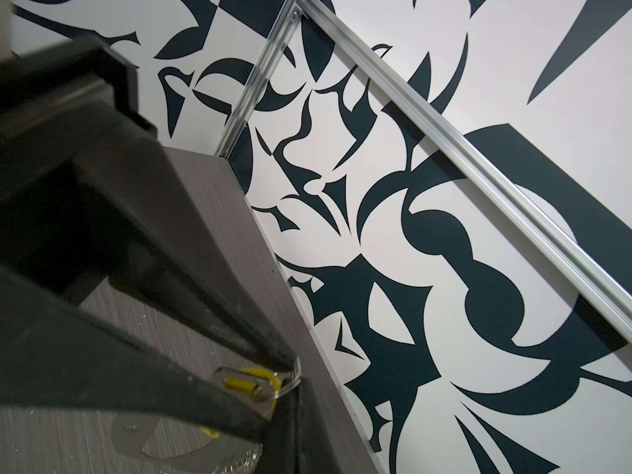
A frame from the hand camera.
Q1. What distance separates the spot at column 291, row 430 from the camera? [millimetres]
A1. 69

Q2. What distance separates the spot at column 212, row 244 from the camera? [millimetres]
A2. 74

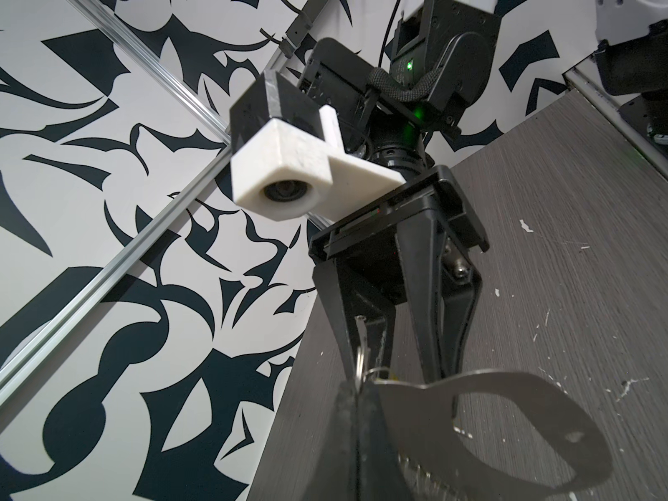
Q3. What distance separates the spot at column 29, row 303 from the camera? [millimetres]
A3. 484

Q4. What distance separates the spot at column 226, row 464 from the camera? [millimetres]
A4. 576

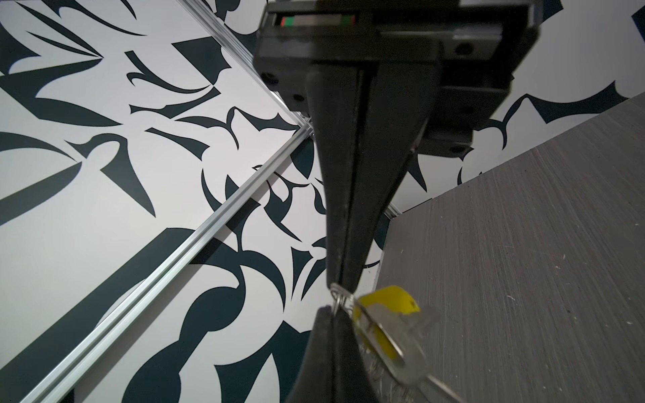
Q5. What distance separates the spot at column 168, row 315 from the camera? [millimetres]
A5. 373

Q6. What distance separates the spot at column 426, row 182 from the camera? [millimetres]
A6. 731

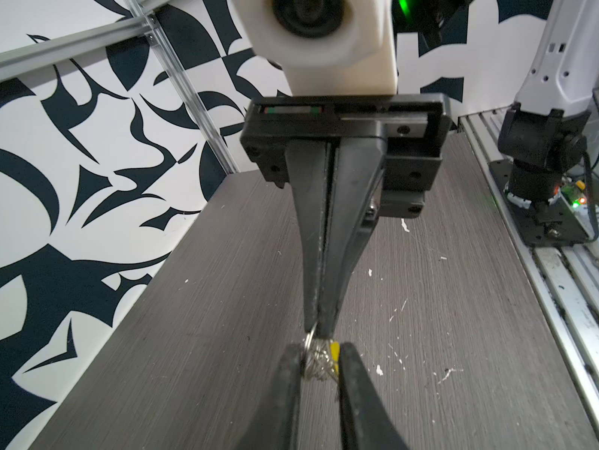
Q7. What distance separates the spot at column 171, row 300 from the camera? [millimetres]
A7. 536

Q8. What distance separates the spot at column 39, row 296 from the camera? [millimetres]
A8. 472

